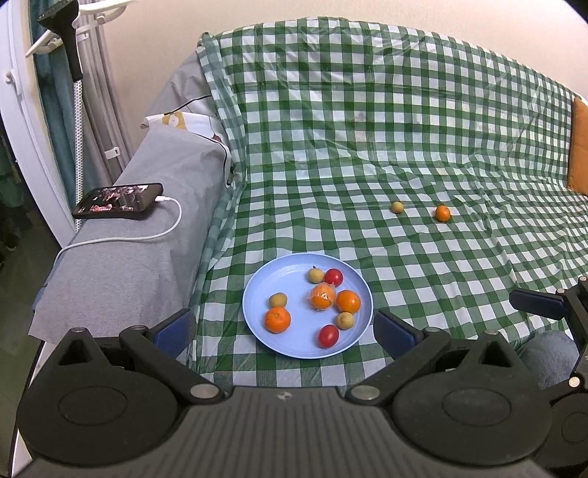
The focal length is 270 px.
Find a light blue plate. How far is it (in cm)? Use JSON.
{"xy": [282, 274], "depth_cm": 46.3}
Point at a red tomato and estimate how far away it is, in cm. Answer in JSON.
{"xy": [329, 332], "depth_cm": 35.9}
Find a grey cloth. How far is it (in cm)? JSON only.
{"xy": [107, 288], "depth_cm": 26.8}
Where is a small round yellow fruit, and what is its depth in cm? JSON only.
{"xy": [278, 299], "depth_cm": 40.8}
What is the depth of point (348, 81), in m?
0.635
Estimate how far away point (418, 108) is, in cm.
66.4
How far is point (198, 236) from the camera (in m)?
0.457
